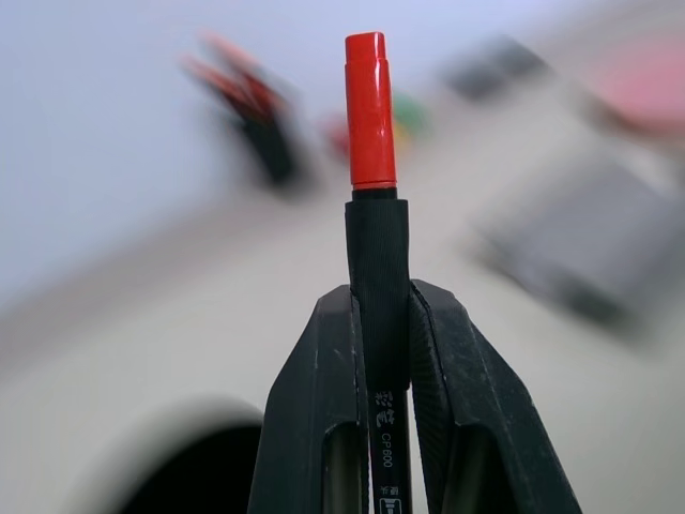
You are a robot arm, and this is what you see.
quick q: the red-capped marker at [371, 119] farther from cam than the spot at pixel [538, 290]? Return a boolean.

false

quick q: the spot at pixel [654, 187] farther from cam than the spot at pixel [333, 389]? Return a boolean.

true

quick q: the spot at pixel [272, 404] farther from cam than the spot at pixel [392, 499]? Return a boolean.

false

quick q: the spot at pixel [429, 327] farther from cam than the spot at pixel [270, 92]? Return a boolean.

false

